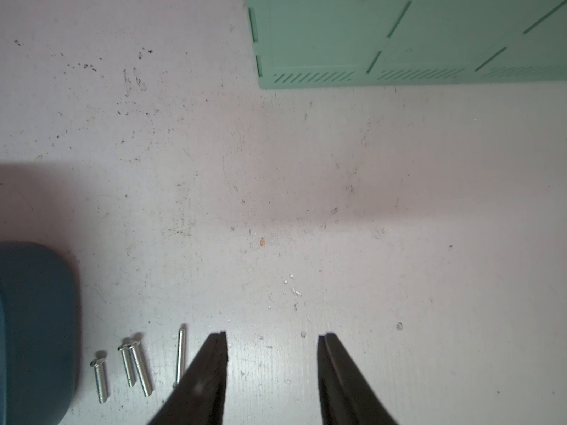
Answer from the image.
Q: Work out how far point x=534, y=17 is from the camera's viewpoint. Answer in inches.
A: Point x=534, y=17 sits about 5.3 inches away.
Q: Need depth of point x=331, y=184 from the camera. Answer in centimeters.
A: Around 19.9 centimeters.
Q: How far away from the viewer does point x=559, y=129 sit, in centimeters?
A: Its depth is about 20.3 centimeters.
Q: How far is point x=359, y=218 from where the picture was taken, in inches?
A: I'd estimate 7.8 inches.
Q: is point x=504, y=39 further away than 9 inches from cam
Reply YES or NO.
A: NO
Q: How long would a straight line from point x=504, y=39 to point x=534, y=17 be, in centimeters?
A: It's about 1.6 centimeters.
